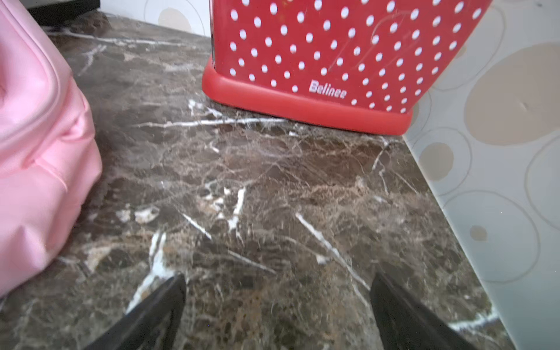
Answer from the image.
**Question:** Up or down from the gripper's aim in the wrist cam: how far to the red polka-dot toaster at (333,54)? Reply in plain English.
**Answer:** That's 100 mm up, gripper frame.

**Question:** Along the gripper's pointing direction, how far is the fingertip plane from the red polka-dot toaster at (333,54)? Reply in plain English.
**Answer:** 166 mm along the approach axis.

**Question:** Quick one: lateral offset from the jaws to the red polka-dot toaster at (333,54)? Reply in plain English.
**Answer:** Maybe 53 mm to the right.

